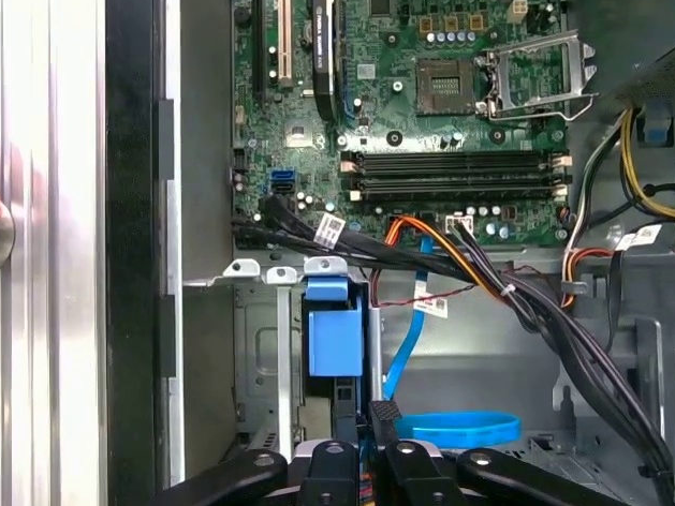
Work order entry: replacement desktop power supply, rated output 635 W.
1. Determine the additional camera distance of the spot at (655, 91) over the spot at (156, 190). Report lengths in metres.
Approximately 0.108 m.
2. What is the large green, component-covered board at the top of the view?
It is a computer motherboard.
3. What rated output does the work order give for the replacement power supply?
The work order gives a rated output of 635 W.
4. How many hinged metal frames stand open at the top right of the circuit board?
One
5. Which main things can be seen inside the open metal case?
Circuit board, cables, memory slots, drive bracket
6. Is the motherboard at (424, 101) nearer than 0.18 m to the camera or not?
No.
